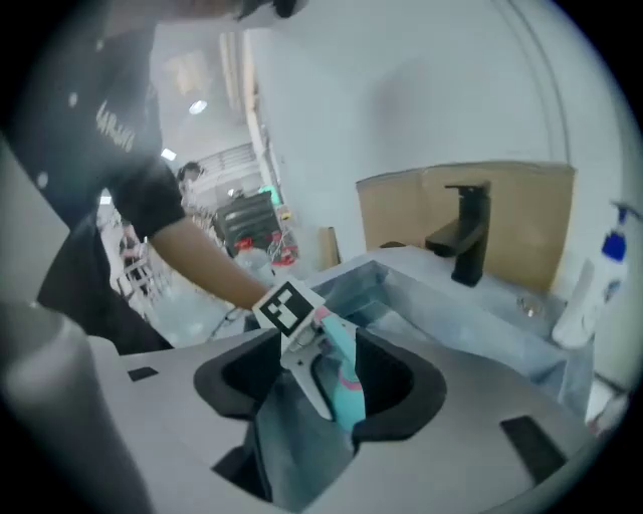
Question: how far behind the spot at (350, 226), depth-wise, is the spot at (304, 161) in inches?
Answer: 10.5 inches

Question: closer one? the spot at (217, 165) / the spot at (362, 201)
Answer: the spot at (362, 201)

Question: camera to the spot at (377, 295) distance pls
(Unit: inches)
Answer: 16.3 inches

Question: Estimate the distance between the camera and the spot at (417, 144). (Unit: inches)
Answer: 11.7 inches

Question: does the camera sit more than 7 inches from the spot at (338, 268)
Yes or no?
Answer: yes

